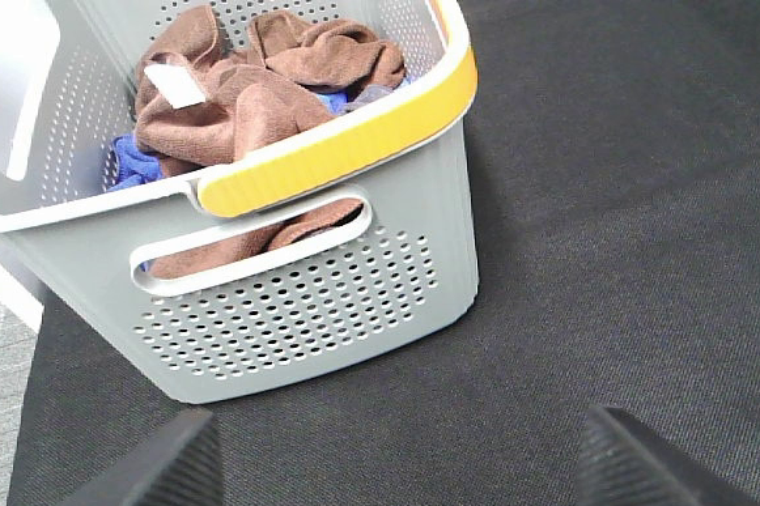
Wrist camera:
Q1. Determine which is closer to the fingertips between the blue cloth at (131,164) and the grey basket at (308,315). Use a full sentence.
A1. The fingertips lie closer to one of the blue cloth at (131,164) and the grey basket at (308,315): the grey basket.

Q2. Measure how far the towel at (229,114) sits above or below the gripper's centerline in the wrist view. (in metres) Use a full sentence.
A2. According to the wrist camera, the towel at (229,114) sits relative to the claw's center line at 0.025m up.

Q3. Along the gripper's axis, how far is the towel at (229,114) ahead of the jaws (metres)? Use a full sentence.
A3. Counting only the direction the gripper points, the towel at (229,114) is ahead of the jaw tips by 0.353m.

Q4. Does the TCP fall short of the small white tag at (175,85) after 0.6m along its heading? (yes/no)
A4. No

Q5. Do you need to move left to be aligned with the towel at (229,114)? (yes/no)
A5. Yes

